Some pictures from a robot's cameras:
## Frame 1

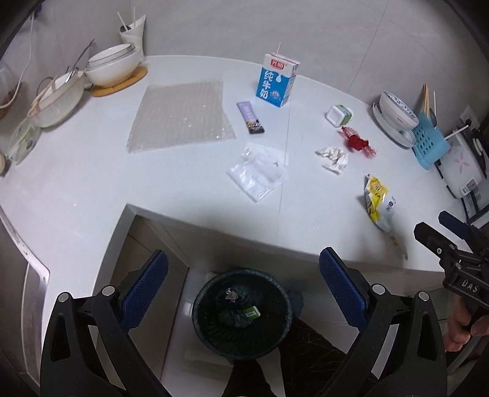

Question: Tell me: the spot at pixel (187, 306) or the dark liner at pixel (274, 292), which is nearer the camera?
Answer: the dark liner at pixel (274, 292)

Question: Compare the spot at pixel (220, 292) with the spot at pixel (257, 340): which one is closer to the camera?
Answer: the spot at pixel (257, 340)

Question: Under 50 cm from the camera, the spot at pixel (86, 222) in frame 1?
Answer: yes

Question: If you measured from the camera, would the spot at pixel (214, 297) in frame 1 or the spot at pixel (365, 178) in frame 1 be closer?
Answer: the spot at pixel (365, 178) in frame 1

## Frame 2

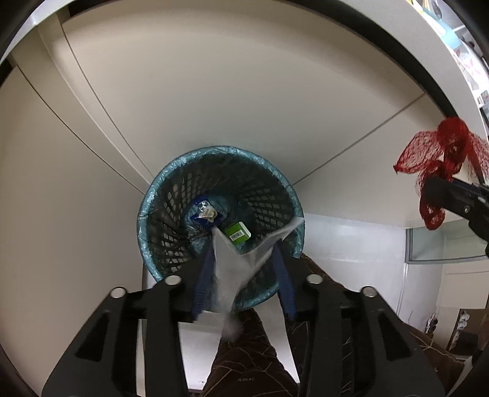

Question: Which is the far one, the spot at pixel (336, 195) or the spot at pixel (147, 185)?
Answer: the spot at pixel (147, 185)

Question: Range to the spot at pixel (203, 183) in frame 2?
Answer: about 42.7 cm

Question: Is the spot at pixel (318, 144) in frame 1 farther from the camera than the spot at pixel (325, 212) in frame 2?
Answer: no

